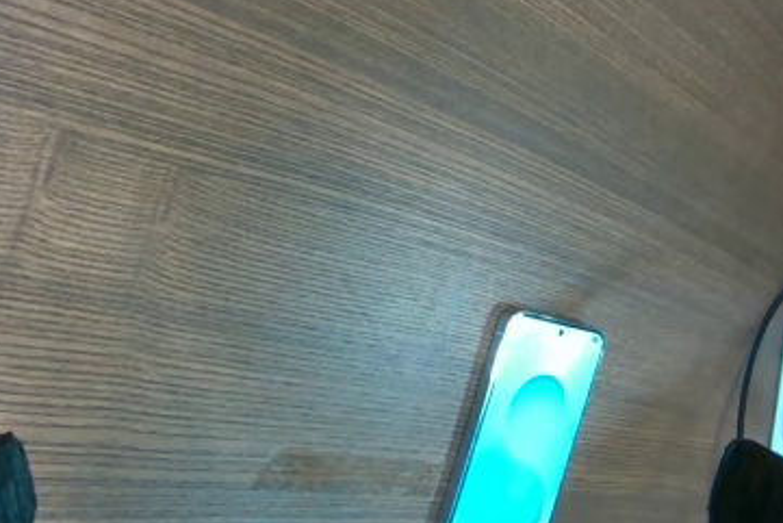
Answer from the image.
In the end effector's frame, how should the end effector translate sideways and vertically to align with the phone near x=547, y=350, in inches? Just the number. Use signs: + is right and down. [3.0, 4.8]
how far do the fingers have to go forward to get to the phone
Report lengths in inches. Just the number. 7.7
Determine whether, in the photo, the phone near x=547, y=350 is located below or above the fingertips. above
